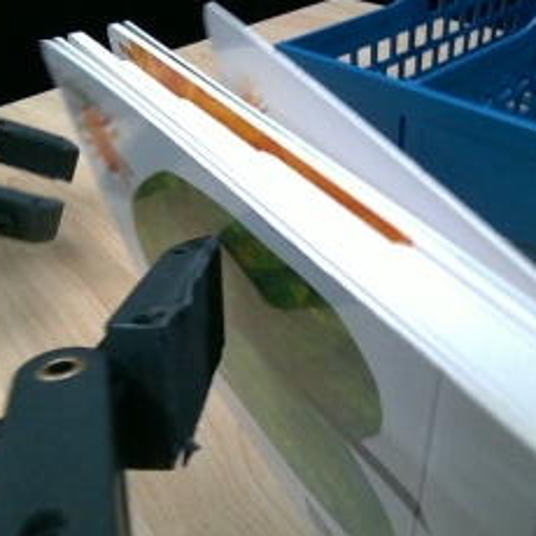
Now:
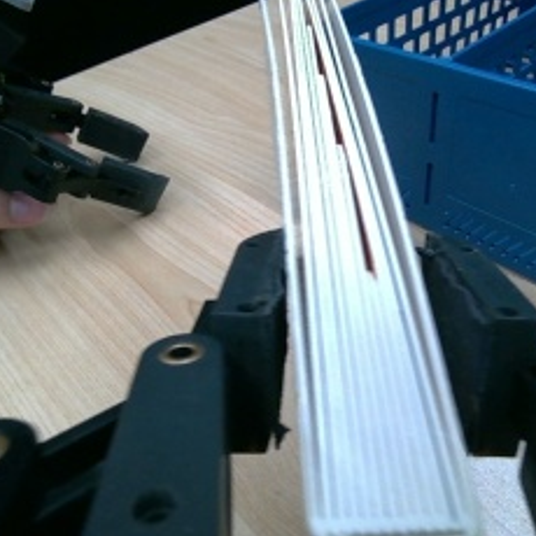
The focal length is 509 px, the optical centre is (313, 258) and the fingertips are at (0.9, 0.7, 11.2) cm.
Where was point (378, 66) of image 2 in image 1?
[348, 87]
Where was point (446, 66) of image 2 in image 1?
[412, 89]
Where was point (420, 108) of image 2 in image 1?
[389, 130]
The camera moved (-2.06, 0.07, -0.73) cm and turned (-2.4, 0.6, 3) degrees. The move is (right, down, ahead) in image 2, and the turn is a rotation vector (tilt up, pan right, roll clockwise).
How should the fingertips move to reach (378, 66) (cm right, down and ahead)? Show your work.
Same point in image 1: (348, 87)
Lens distortion: small
Corrected for the turn = (348, 87) rotated by (2.4, -0.6, -3) degrees = (333, 62)
Shift in x = 333 - 378 = -45 px
Pixels from centre = 333 - 313 = 20 px
Depth = (focal length * move right - pixels from centre * move ahead) / shift = (509 * (-2.06) - 20 * (-0.73)) / (-45) = (-1048.54 - (-14.6)) / (-45) = -1033.94 / (-45) = 23.0 cm
Right of the camera = (x - centre x) * depth / focal length = (378 - 313) * 23.0 / 509 = 2.9 cm
Down from the camera = (y - centre y) * depth / focal length = (66 - 258) * 23.0 / 509 = -8.7 cm
From the fingertips = (right, down, depth) - fingertips = (2.9, -8.7, 23.0) - (0.9, 0.7, 11.2) = (2.0, -9.4, 11.8) cm
Between the fingers? no
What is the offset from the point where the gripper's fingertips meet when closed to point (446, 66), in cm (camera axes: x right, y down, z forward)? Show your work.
Same point in image 1: (412, 89)
Lens distortion: small
Corrected for the turn = (412, 89) rotated by (2.4, -0.6, -3) degrees = (398, 60)
Shift in x = 398 - 446 = -48 px
Pixels from centre = 398 - 313 = 85 px
Depth = (focal length * move right - pixels from centre * move ahead) / shift = (509 * (-2.06) - 85 * (-0.73)) / (-48) = (-1048.54 - (-62.05)) / (-48) = -986.49 / (-48) = 20.6 cm
Right of the camera = (x - centre x) * depth / focal length = (446 - 313) * 20.6 / 509 = 5.4 cm
Down from the camera = (y - centre y) * depth / focal length = (66 - 258) * 20.6 / 509 = -7.8 cm
From the fingertips = (right, down, depth) - fingertips = (5.4, -7.8, 20.6) - (0.9, 0.7, 11.2) = (4.5, -8.5, 9.4) cm
Between the fingers? no
